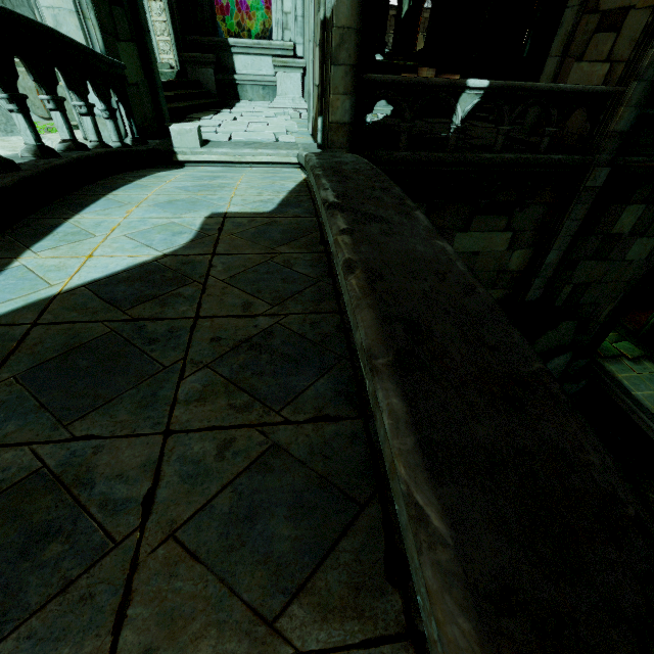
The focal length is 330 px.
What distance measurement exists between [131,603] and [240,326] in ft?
4.27

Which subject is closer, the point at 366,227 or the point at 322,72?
the point at 366,227

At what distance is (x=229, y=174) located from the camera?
5.07 m

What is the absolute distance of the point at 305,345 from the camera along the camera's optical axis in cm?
190

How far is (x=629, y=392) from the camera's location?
10922 mm

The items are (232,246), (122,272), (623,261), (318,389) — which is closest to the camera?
(318,389)

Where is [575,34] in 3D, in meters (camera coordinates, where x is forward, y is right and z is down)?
(7.27, 5.53, -6.51)

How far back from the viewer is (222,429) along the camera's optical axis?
1497 millimetres

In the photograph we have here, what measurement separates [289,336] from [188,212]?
2142 mm

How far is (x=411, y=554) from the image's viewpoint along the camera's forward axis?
39.9 inches

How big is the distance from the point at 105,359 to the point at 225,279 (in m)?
0.91

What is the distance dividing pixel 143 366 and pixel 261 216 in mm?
2045

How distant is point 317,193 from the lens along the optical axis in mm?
3199

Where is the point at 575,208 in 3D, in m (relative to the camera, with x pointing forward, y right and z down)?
(7.74, 5.89, -2.79)

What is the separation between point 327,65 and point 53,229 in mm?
5150

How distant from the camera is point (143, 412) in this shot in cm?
154

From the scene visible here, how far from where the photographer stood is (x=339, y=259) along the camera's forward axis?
2084 mm

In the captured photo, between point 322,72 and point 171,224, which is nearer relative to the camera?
point 171,224

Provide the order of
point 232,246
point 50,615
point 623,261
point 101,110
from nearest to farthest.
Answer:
point 50,615 < point 232,246 < point 101,110 < point 623,261

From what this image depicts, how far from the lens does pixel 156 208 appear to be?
10.9ft

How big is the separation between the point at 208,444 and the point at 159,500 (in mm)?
266

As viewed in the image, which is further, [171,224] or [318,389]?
[171,224]

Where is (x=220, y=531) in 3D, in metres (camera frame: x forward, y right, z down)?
(1.21, -0.39, 0.76)
